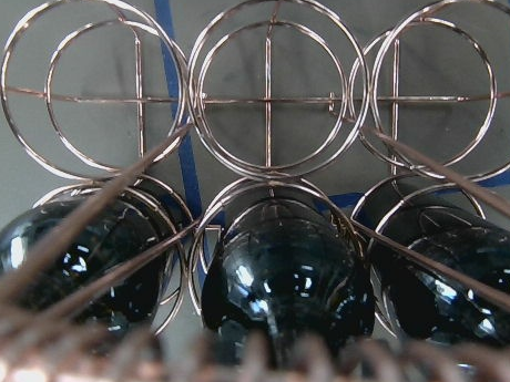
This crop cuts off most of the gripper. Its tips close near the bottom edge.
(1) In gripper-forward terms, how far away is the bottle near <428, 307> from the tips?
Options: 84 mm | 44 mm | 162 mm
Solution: 44 mm
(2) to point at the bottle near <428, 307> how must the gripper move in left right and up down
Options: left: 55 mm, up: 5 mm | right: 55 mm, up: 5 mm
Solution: right: 55 mm, up: 5 mm
